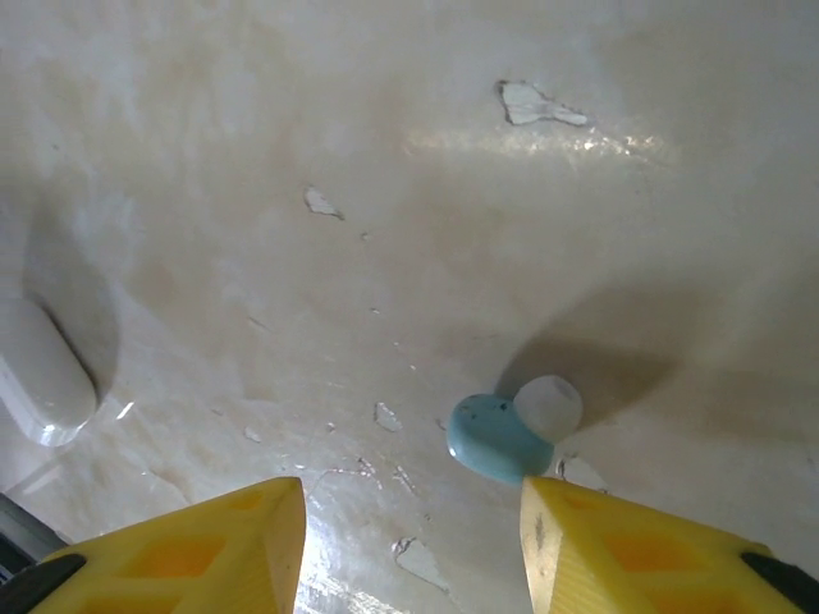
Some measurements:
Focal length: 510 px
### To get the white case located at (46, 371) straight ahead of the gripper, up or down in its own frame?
Down.

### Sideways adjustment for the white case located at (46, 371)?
Left: 13.9 cm.

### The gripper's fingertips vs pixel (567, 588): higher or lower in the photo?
Higher.

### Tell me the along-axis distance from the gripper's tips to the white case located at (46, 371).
9.4 cm.

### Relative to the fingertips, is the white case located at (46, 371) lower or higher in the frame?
Higher.

